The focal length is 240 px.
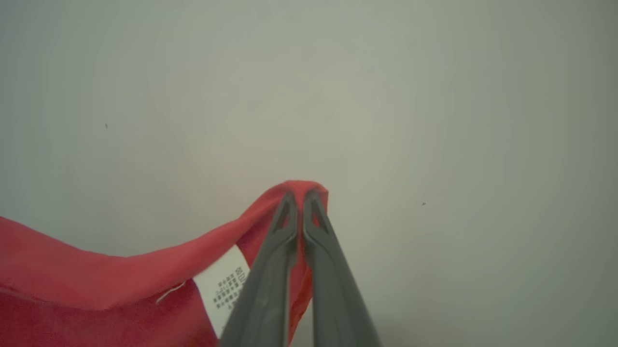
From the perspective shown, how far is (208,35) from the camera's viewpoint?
0.475 meters

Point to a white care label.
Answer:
(227, 284)

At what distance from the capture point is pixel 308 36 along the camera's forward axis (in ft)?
1.479

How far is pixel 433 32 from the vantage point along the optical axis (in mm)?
409

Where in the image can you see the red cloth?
[97, 279]

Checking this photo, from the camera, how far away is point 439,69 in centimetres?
42.3

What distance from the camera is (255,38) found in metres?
0.465

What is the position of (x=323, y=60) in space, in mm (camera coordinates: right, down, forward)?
(27, -255, 458)

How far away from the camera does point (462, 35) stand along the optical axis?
40.3 centimetres

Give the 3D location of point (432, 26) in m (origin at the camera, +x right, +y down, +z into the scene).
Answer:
(0.220, -0.292, 0.407)

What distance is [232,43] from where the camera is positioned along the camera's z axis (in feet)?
1.552

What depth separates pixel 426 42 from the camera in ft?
1.362
